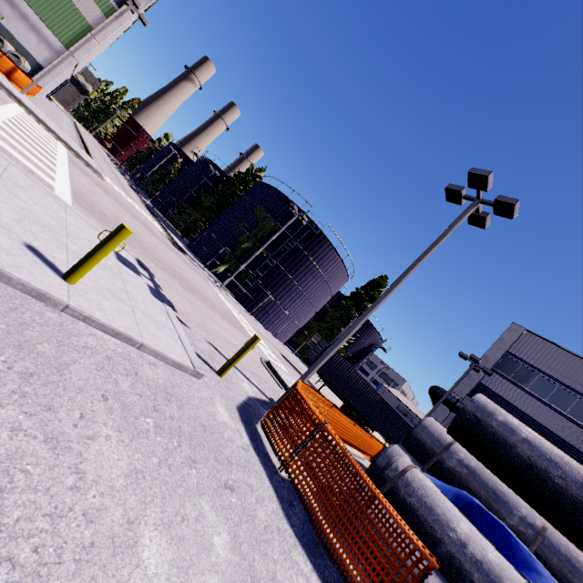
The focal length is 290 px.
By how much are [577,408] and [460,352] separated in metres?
7.39

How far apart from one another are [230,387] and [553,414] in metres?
23.4

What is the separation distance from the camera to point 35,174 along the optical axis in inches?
332

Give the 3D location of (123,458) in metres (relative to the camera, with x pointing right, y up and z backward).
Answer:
(-1.64, -1.63, -2.85)

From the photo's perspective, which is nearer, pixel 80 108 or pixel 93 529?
pixel 93 529

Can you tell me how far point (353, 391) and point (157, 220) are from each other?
2570cm

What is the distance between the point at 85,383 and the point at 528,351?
27.8 m

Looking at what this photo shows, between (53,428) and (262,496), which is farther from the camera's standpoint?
(262,496)

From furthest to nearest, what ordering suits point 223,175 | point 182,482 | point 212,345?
1. point 223,175
2. point 212,345
3. point 182,482

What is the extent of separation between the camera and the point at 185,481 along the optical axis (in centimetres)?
329

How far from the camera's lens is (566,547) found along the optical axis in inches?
340

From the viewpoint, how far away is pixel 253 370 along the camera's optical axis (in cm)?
1145

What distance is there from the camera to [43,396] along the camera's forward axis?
2.67m

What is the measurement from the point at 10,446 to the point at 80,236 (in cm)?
562

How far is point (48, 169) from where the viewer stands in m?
10.2

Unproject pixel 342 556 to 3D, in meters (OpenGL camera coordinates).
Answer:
(0.75, -3.90, -4.30)

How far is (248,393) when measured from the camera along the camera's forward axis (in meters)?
7.90

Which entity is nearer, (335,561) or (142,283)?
(335,561)

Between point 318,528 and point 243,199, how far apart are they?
116 ft

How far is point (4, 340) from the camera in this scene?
281 centimetres

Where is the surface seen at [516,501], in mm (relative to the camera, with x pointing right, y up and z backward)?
(7390, -6910, -9594)

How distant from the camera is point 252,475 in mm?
4641

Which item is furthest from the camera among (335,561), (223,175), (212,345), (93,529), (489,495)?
(223,175)
